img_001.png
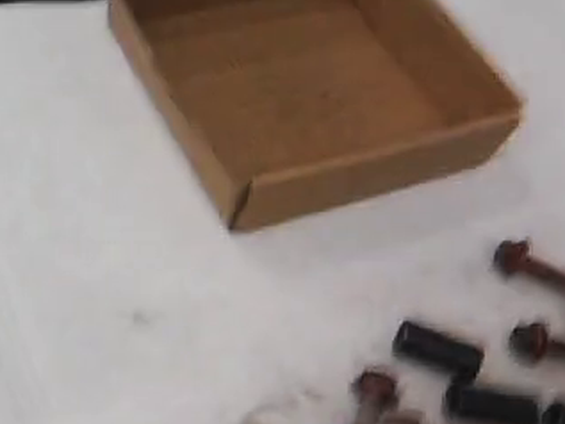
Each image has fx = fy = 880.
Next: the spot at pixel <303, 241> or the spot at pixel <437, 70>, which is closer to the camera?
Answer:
the spot at pixel <303, 241>
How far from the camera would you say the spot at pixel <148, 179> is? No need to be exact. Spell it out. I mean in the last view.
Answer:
thirty-seven centimetres
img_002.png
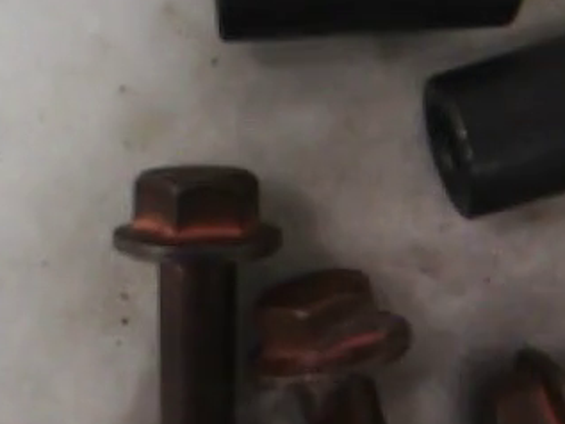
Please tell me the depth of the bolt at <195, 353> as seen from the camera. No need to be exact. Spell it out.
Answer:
ten centimetres
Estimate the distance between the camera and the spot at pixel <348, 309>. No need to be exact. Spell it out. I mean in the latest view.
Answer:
eleven centimetres
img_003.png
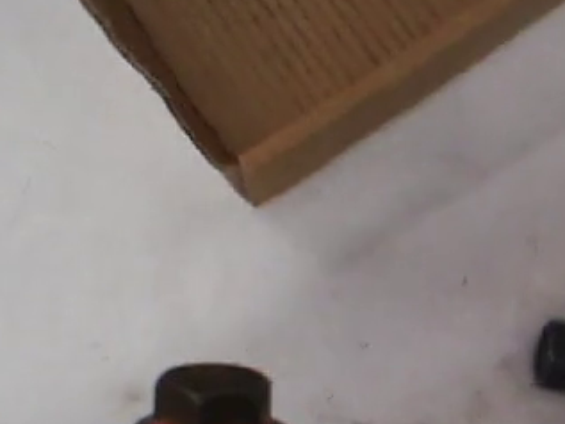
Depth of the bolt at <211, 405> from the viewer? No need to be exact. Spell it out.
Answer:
ten centimetres
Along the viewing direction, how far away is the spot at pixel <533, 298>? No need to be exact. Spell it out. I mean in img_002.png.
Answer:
twelve centimetres
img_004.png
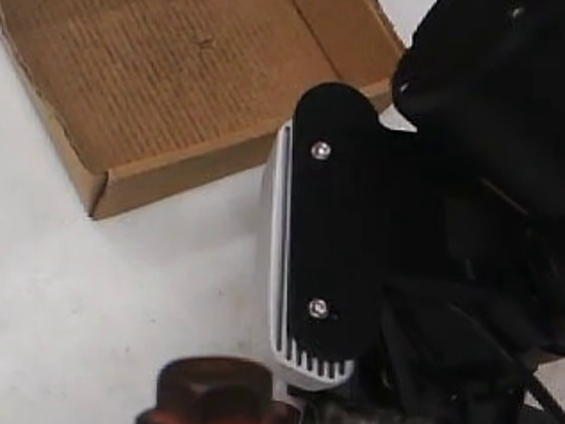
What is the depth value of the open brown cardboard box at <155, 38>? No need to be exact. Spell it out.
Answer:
forty-two centimetres
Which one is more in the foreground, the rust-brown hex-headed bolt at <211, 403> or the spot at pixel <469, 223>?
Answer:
the rust-brown hex-headed bolt at <211, 403>
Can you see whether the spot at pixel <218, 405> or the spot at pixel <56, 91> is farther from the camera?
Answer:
the spot at pixel <56, 91>
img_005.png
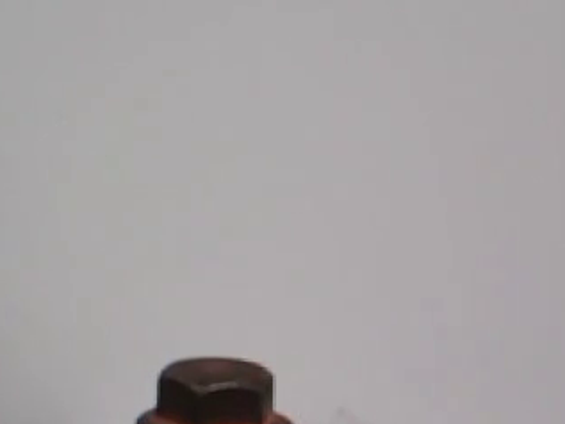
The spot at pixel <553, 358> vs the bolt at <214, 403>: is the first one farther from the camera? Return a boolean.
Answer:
true
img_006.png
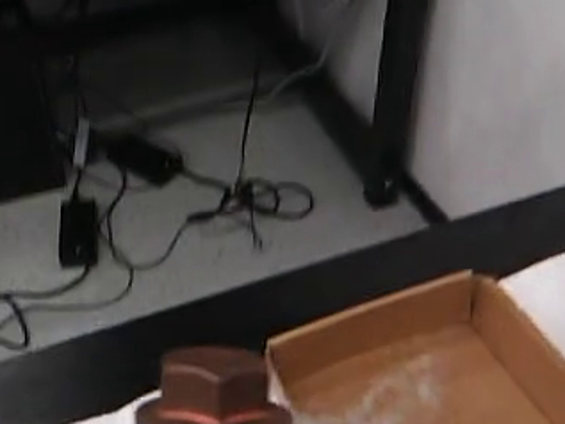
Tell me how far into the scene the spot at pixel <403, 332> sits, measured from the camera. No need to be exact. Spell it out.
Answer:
sixty-one centimetres
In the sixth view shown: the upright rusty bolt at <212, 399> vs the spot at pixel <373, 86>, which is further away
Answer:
the spot at pixel <373, 86>
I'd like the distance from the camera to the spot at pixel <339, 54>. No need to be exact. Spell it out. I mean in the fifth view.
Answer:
sixty-three centimetres
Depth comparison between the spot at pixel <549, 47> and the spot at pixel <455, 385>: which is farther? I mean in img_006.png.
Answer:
the spot at pixel <549, 47>
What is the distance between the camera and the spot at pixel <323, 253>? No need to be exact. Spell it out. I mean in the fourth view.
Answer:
twenty-two centimetres
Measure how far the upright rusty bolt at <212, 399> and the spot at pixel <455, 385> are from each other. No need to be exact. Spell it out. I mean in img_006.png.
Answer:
fifty centimetres
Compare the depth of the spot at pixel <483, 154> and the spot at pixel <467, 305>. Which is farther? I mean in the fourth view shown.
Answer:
the spot at pixel <467, 305>
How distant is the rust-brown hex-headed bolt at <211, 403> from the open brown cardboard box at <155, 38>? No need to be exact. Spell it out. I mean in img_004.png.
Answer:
thirty-four centimetres
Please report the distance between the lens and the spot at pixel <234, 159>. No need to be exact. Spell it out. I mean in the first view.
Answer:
thirty-nine centimetres
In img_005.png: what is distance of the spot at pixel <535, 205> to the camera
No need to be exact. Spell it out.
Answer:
fifty-nine centimetres
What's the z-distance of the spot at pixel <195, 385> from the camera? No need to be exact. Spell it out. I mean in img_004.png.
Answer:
ten centimetres
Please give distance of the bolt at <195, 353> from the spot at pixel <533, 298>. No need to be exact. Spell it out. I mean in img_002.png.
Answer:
five centimetres
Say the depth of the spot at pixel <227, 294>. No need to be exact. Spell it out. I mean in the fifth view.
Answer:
seventy-two centimetres
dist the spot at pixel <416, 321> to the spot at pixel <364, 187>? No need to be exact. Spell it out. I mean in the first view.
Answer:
six centimetres
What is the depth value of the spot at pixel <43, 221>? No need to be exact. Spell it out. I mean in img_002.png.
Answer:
eleven centimetres
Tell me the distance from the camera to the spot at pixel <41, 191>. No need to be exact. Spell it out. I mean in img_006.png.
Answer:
one hundred eighty-four centimetres
